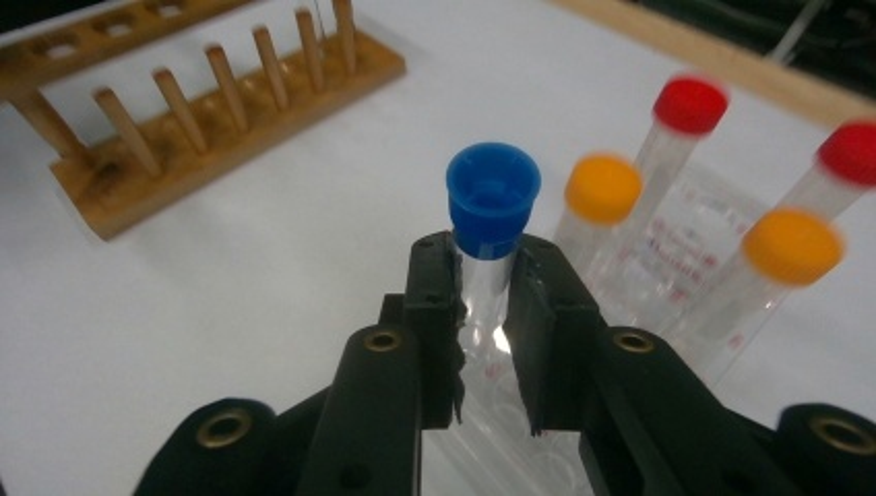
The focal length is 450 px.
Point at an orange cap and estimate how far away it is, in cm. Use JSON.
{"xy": [792, 242], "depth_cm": 11.9}
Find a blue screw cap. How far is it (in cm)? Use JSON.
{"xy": [494, 178], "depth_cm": 6.7}
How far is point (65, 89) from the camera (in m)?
0.34
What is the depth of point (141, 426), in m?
0.20
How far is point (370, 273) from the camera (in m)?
0.25
